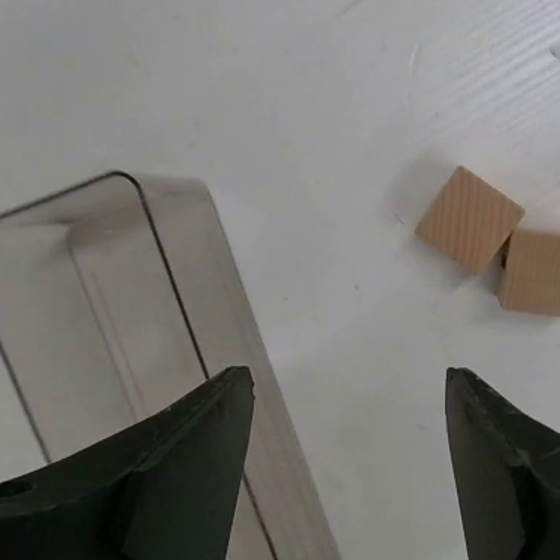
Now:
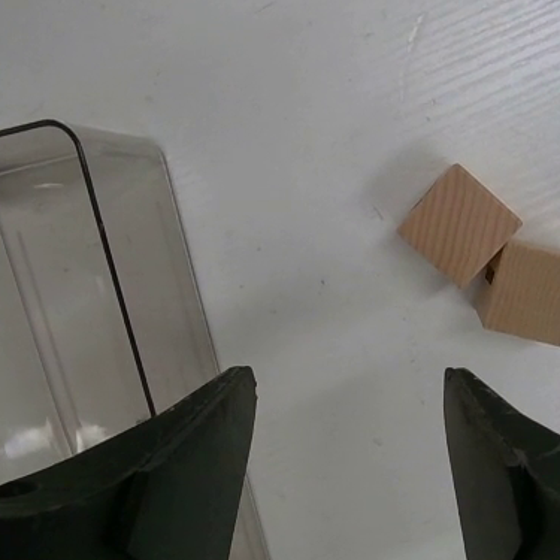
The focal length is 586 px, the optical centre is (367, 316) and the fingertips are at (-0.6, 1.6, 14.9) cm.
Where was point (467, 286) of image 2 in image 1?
[483, 274]
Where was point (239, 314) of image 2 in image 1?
[286, 324]
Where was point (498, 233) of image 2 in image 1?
[504, 223]
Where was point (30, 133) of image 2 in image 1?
[99, 185]
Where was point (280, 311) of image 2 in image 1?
[321, 317]
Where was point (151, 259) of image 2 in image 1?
[208, 283]
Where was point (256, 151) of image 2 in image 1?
[286, 178]
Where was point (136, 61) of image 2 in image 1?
[178, 113]
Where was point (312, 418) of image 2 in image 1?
[361, 413]
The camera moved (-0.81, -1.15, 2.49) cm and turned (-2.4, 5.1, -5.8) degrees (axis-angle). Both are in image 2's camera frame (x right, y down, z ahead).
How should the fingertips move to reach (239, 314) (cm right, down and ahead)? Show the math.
Same point in image 1: (286, 324)
Lens distortion: small
With the camera's turn undone = (286, 324) rotated by (2.4, -5.1, 5.8) degrees = (233, 288)
Parallax in y = 288 - 314 = -26 px
Pixels from centre = 288 - 316 = -28 px
Depth = (focal length × move down - pixels from centre × move ahead) / parallax = (586 × (-1.15) - (-28) × 2.49) / (-26) = (-673.9 - (-69.72)) / (-26) = -604.18 / (-26) = 23.2 cm
Right of the camera = (x - centre x) × depth / focal length = (239 - 367) × 23.2 / 586 = -5.1 cm
Down from the camera = (y - centre y) × depth / focal length = (314 - 316) × 23.2 / 586 = -0.1 cm
From the fingertips = (right, down, depth) - fingertips = (-5.1, -0.1, 23.2) - (-0.6, 1.6, 14.9) = (-4.5, -1.7, 8.3) cm
Would closing now pinch that exact spot? no
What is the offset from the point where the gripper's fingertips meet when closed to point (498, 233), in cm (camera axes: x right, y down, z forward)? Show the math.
Same point in image 1: (504, 223)
Lens distortion: small
With the camera's turn undone = (504, 223) rotated by (2.4, -5.1, 5.8) degrees = (461, 211)
Parallax in x = 461 - 498 = -37 px
Pixels from centre = 461 - 367 = 94 px
Depth = (focal length × move right - pixels from centre × move ahead) / parallax = (586 × (-0.81) - 94 × 2.49) / (-37) = (-474.66 - 234.06) / (-37) = -708.72 / (-37) = 19.2 cm
Right of the camera = (x - centre x) × depth / focal length = (498 - 367) × 19.2 / 586 = 4.3 cm
Down from the camera = (y - centre y) × depth / focal length = (233 - 316) × 19.2 / 586 = -2.7 cm
From the fingertips = (right, down, depth) - fingertips = (4.3, -2.7, 19.2) - (-0.6, 1.6, 14.9) = (4.9, -4.3, 4.3) cm
Would closing now pinch that exact spot? no
